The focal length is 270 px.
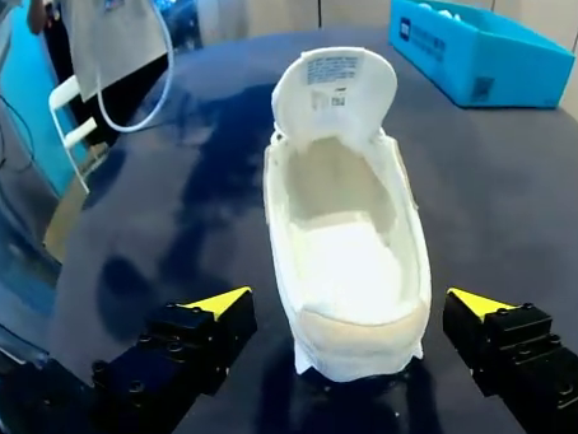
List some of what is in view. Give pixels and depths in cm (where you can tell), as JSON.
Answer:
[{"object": "shoe", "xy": [345, 238]}, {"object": "teal box", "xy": [479, 55], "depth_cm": 26.8}]

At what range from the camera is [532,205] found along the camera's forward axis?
0.218 m

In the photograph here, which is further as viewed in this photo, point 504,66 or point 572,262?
point 504,66

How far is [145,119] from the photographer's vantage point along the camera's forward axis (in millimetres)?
478

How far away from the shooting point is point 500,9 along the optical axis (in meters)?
1.129

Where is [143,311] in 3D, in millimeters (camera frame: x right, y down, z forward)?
(-152, 95, 231)

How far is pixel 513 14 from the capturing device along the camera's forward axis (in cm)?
108.0

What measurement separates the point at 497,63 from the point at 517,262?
0.321 m

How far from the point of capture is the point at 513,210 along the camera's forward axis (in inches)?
8.71

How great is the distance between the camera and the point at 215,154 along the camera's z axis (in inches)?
13.97

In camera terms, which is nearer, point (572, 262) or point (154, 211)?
point (572, 262)

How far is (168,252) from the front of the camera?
10.59 inches

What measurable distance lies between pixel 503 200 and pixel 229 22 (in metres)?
2.127

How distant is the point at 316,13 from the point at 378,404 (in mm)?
2012

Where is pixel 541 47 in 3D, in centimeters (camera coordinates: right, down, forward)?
(40.8, -28.8, 22.7)

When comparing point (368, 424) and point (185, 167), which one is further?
point (185, 167)

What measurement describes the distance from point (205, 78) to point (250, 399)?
616 millimetres

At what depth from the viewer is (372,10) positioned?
1339 mm
